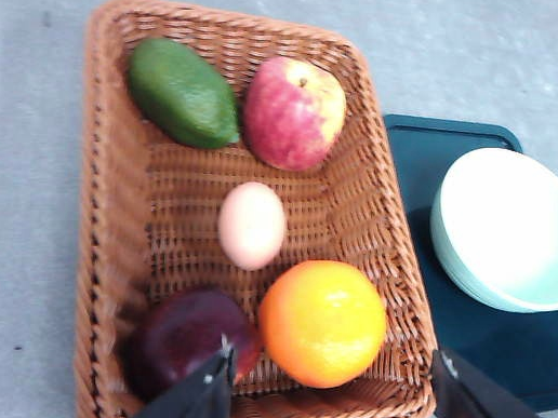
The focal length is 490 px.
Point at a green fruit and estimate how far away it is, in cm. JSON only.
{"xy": [182, 93], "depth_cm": 31.9}
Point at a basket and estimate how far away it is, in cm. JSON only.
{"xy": [114, 203], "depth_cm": 27.8}
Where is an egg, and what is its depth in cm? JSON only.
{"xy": [251, 226], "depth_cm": 31.0}
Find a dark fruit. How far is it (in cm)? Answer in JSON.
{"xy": [186, 337], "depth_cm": 24.9}
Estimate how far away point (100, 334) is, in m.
0.240
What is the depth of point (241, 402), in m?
0.295
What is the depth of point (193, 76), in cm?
32.2
